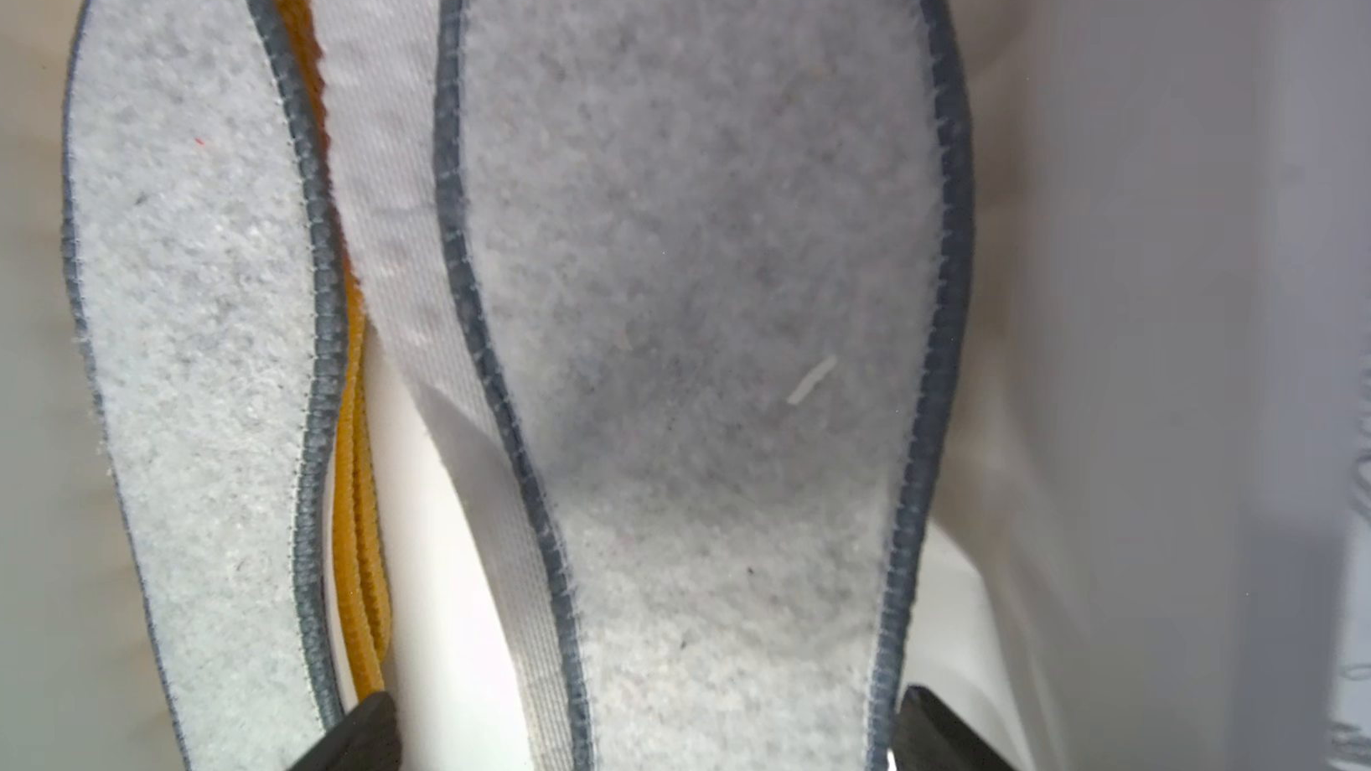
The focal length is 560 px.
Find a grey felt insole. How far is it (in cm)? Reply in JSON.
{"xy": [704, 115], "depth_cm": 8.5}
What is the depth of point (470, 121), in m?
0.089
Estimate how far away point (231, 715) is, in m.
0.156
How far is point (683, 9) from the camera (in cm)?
8.2
